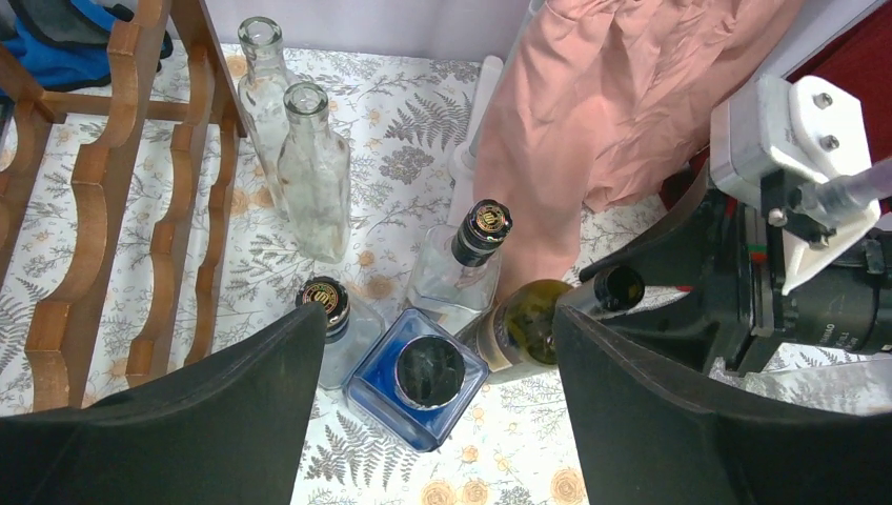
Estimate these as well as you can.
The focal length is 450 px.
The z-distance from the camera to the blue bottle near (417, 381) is 21 centimeters.
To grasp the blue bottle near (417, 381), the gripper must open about 6 centimeters.
